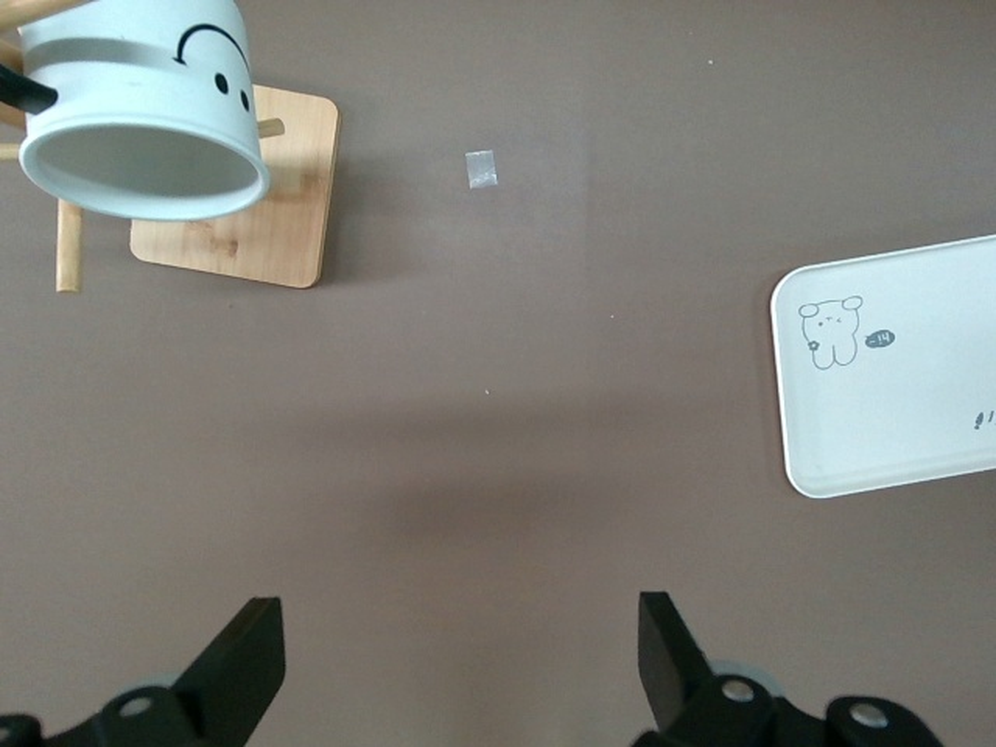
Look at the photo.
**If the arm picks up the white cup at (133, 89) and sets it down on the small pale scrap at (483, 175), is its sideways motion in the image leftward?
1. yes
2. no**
2

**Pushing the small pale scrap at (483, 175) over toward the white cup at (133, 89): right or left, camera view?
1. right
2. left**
2

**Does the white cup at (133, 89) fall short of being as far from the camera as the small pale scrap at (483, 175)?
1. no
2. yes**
2

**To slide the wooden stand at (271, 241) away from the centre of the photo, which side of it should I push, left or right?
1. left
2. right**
2

